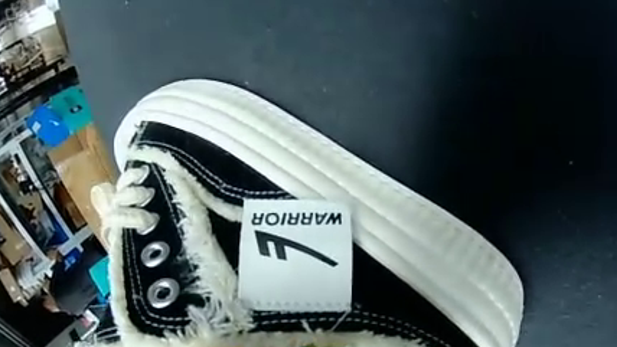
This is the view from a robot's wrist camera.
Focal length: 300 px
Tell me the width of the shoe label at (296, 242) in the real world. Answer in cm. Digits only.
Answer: 3.4
